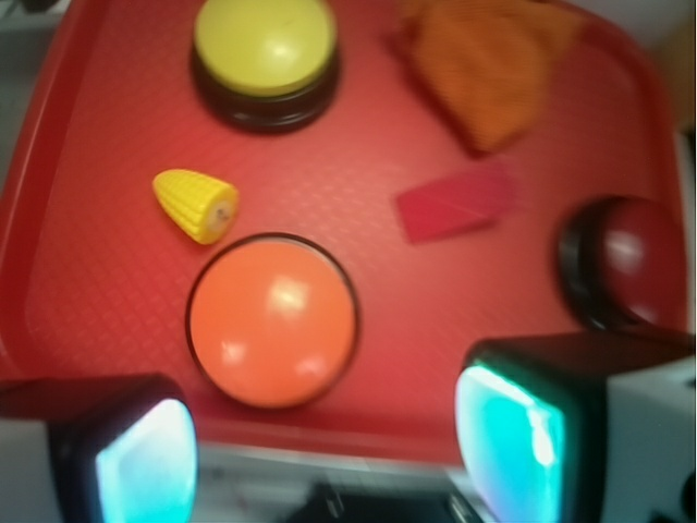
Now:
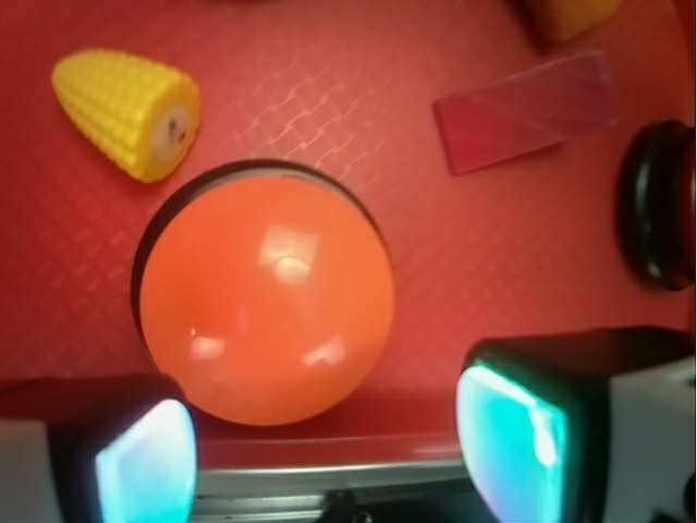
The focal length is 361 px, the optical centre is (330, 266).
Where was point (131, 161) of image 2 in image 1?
[195, 231]
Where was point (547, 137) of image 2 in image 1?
[475, 216]
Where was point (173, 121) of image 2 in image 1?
[221, 209]
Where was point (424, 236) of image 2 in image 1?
[388, 287]
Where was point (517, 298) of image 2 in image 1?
[468, 337]
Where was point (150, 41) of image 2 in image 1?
[211, 163]
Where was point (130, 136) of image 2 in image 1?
[195, 217]
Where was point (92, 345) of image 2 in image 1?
[154, 350]
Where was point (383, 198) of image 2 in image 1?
[357, 259]
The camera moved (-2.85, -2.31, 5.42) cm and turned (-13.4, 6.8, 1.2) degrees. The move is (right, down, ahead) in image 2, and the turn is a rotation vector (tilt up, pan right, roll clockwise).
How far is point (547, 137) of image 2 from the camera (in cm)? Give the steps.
Same point in image 1: (475, 216)
Lens distortion: too large to triangulate
Depth ≈ 13.1 cm
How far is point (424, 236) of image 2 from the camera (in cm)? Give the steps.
Same point in image 1: (388, 287)
Lens distortion: small
Corrected for the turn = (388, 287) rotated by (13.4, -6.8, -1.2) degrees = (345, 201)
Shift in x = 345 - 424 = -79 px
Pixels from centre = 345 - 330 = 15 px
Depth = (focal length × move right - pixels from centre × move ahead) / shift = (361 × (-2.85) - 15 × 5.42) / (-79) = (-1028.85 - 81.3) / (-79) = -1110.15 / (-79) = 14.1 cm
